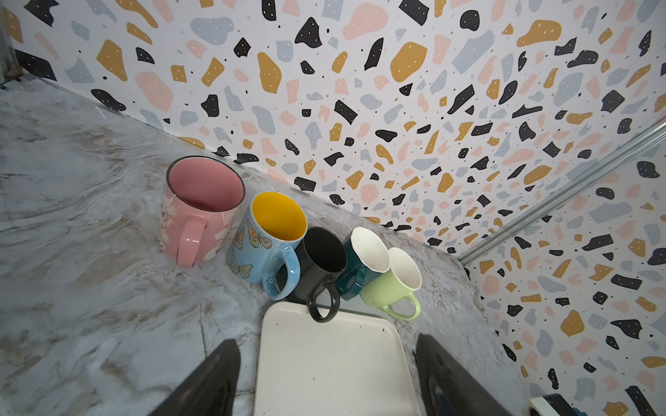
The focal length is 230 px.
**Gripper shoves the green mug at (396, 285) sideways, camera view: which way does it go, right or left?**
right

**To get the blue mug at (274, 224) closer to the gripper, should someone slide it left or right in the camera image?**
right

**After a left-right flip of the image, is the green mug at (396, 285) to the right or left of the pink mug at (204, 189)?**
left

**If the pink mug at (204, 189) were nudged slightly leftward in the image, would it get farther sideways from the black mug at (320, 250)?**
yes

